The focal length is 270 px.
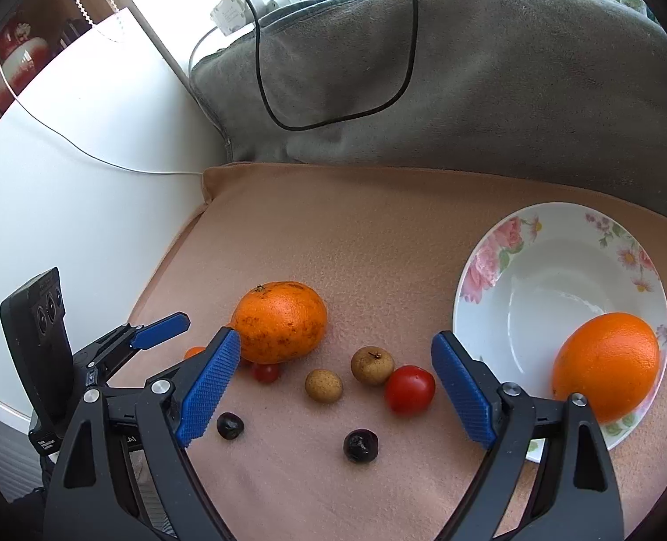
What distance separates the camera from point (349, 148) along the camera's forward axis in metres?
0.26

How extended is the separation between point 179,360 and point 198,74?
1.246 feet

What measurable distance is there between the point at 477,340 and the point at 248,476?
20.0cm

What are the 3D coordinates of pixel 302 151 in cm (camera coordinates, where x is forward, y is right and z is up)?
(31.6, -4.0, 15.0)

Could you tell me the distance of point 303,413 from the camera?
183 millimetres

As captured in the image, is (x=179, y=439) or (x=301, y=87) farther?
(x=301, y=87)

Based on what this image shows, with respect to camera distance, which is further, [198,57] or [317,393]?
[198,57]

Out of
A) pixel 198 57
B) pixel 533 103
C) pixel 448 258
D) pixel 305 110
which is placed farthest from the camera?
pixel 198 57

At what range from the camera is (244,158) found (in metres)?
0.37

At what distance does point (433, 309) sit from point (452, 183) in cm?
12.3

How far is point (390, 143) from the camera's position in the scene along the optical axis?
0.22 metres

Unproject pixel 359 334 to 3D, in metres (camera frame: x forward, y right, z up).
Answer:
(0.201, 0.020, -0.049)

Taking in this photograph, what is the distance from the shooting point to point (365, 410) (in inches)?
6.63

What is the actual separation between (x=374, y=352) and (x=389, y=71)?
0.699ft

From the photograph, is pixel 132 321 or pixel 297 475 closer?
pixel 297 475

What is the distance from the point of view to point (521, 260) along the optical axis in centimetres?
16.0

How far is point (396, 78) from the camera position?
0.17m

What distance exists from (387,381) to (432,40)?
239 millimetres

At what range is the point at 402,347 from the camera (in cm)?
18.3

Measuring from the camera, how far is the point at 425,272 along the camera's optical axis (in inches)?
8.02

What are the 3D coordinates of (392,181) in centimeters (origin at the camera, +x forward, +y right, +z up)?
(26.4, 6.2, 9.2)

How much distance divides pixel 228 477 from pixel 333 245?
0.24 meters

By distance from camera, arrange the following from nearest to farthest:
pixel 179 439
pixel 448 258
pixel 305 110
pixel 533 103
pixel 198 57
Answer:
1. pixel 179 439
2. pixel 533 103
3. pixel 448 258
4. pixel 305 110
5. pixel 198 57
